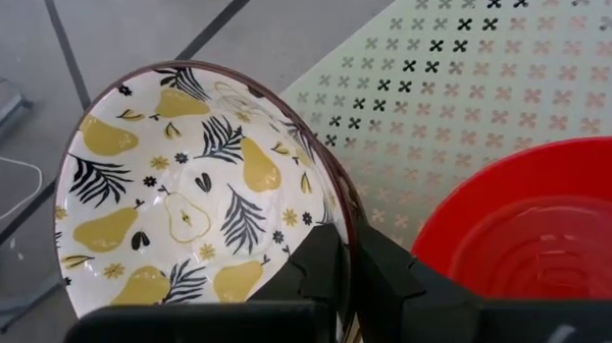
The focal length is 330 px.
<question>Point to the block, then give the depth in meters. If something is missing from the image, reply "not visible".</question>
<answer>not visible</answer>
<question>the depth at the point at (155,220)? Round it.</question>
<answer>0.17 m.</answer>
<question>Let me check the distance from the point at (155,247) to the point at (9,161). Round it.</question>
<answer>2.57 m.</answer>
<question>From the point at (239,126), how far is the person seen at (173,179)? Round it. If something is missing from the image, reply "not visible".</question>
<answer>not visible</answer>
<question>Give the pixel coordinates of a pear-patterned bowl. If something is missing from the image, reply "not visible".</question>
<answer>(183,190)</answer>
